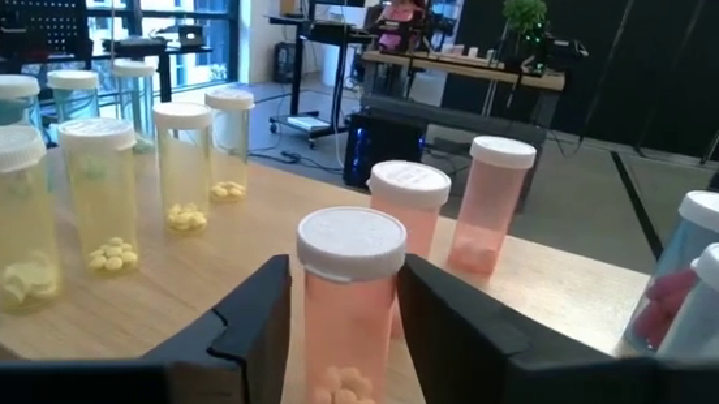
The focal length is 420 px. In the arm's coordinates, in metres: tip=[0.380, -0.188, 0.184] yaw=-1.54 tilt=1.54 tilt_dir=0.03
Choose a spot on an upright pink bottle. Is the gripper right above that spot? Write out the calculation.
Upright pink bottle: at (351, 316)
Spot straight below the gripper: (351, 269)
Gap right in the picture ~ -0.001 m
Gap up in the picture ~ -0.013 m
Picture right, in the arm's axes = (cos(yaw), sin(yaw)) = (cos(-1.54), sin(-1.54)) = (0.031, -1.000)
Picture up, in the arm's axes = (-sin(yaw), cos(yaw)) = (1.000, 0.031)
Move = gap right * picture right + gap up * picture up = -0.001 * (0.031, -1.000) + (-0.013) * (1.000, 0.031) = (-0.013, 0.001) m
Goal = tip + move = (0.380, -0.188) + (-0.013, 0.001) = (0.367, -0.187) m
Distance to move = sqrt((-0.013)**2 + 0.001**2) = 0.013 m
Lined up (within 0.02 m)? 0.013 < 0.02, so yes
